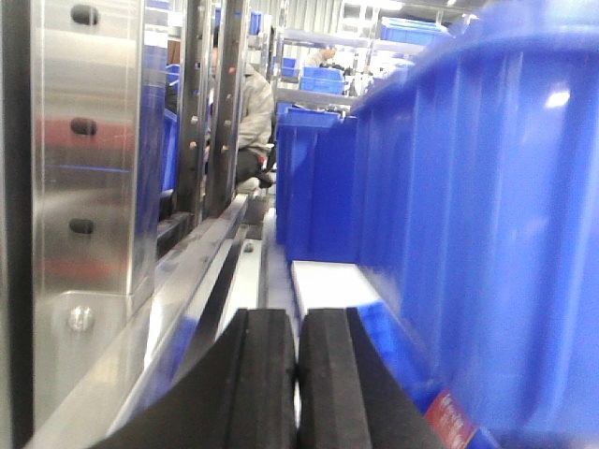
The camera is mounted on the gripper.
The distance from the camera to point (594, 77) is 16.2 cm.
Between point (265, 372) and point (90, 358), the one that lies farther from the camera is point (90, 358).
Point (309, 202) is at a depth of 52.8 cm.
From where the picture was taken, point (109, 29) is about 21.5 cm away.
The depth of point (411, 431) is 7.0 cm.
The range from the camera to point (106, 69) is 22.0 cm.
